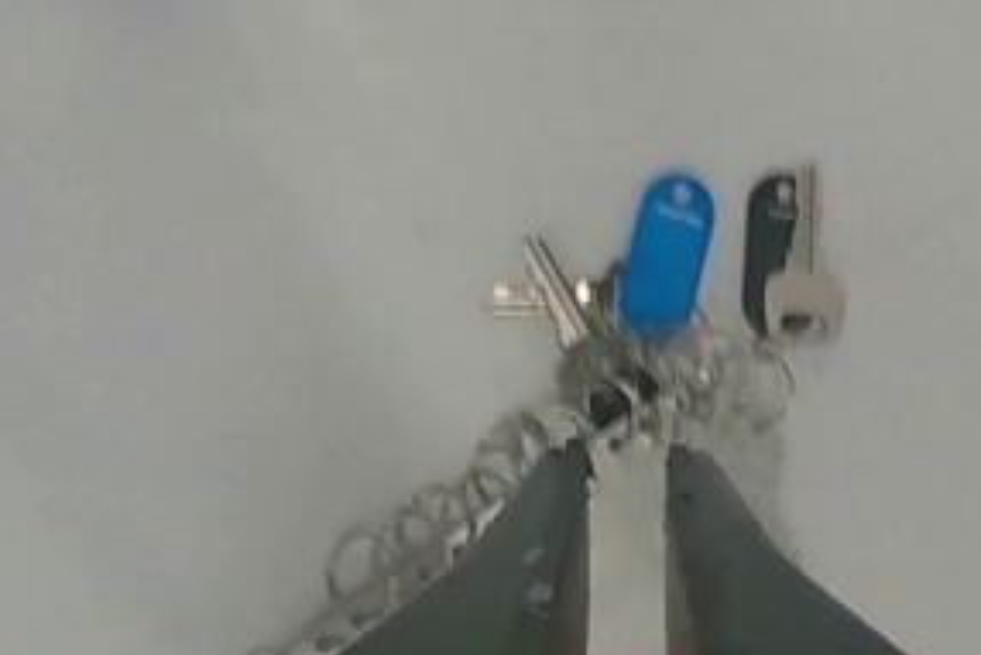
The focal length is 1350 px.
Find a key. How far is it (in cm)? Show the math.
Pixel: (804, 293)
Edges: (804, 166), (804, 341)
Apparent size = 341 - 166 = 175 px
Physical size: about 5.2 cm
Distance from the camera = focal length * physical size / apparent size = 1350 * 5.2 / 175 = 40.1 cm
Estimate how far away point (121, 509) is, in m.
0.332
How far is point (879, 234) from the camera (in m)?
0.408
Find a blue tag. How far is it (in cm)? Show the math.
Pixel: (656, 293)
Edges: (649, 333), (685, 173)
Apparent size = sqrt((685 - 649)^2 + (333 - 173)^2) = 164 px
Physical size: about 4.8 cm
Distance from the camera = focal length * physical size / apparent size = 1350 * 4.8 / 164 = 39.5 cm
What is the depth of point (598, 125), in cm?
38.6
